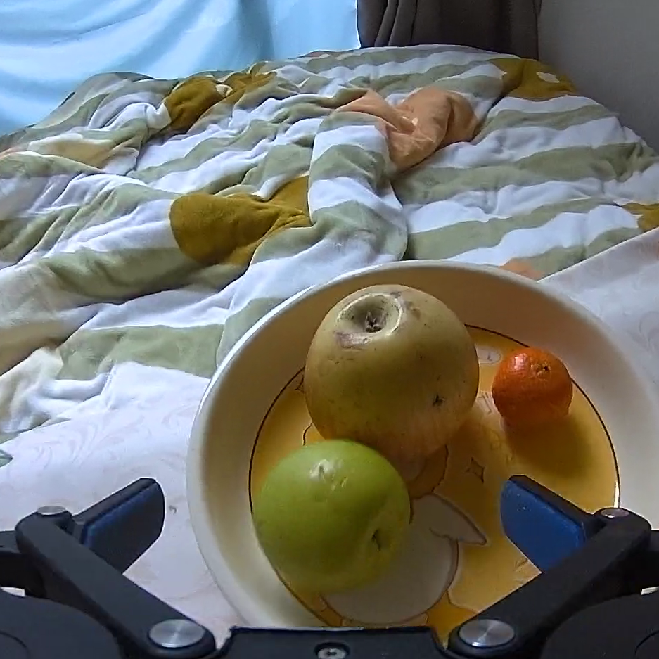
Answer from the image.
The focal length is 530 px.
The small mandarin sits 20 cm from the camera.
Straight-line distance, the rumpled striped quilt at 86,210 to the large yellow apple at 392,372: 60 cm.
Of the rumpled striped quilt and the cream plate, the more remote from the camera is the rumpled striped quilt.
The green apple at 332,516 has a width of 5 cm.
